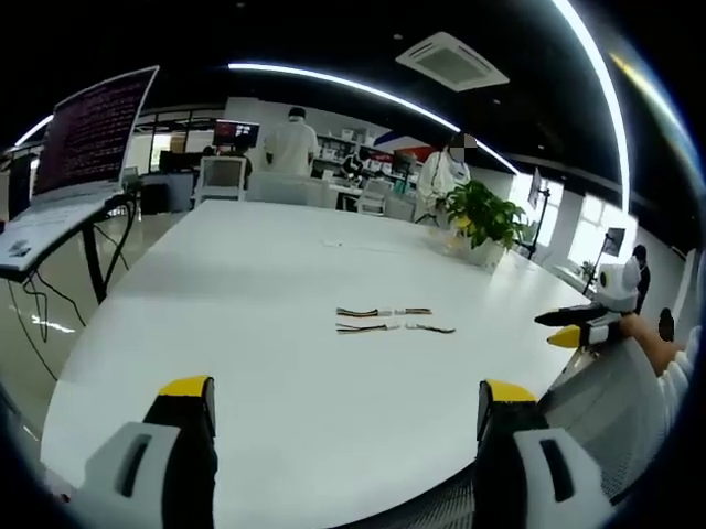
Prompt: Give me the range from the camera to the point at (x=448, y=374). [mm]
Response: approx. 270 mm

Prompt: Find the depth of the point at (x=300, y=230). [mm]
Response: approx. 732 mm

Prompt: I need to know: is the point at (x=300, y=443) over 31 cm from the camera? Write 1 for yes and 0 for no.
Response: 0

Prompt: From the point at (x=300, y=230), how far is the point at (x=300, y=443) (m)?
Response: approx. 0.653 m

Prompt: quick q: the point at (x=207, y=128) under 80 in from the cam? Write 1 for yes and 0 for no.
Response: 0

